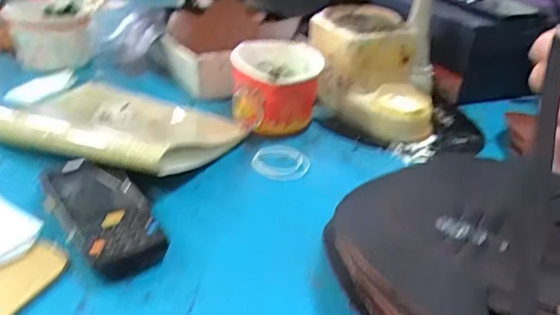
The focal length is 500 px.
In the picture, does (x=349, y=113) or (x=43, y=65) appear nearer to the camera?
(x=349, y=113)

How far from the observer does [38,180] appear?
46.1cm

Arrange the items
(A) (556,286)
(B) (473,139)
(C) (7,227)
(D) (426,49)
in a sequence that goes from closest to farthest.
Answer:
(A) (556,286), (C) (7,227), (B) (473,139), (D) (426,49)

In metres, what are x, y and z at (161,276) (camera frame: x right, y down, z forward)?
(-0.095, 0.095, 0.400)

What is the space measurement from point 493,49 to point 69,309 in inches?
24.60

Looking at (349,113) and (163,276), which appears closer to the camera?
(163,276)

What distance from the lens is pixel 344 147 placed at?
58.6cm

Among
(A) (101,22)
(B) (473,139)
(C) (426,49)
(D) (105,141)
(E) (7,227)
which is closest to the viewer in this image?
(E) (7,227)

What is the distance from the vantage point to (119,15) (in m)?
1.14

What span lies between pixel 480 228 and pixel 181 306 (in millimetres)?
229

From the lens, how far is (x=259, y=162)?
21.60 inches

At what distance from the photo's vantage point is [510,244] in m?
0.35

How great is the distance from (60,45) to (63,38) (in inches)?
0.47

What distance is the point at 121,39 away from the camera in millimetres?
831

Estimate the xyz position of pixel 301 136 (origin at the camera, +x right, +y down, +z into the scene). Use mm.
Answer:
(26, -26, 598)

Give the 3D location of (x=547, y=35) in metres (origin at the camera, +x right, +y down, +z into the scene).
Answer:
(0.163, -0.074, 0.304)

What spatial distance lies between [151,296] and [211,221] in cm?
9.5

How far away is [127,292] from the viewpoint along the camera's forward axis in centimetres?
38.4

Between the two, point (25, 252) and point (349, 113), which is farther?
point (349, 113)

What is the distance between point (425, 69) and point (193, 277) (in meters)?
0.45

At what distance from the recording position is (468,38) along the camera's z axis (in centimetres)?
67.2

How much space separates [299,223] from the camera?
1.537 ft

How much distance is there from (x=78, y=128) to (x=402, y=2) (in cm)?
53.4
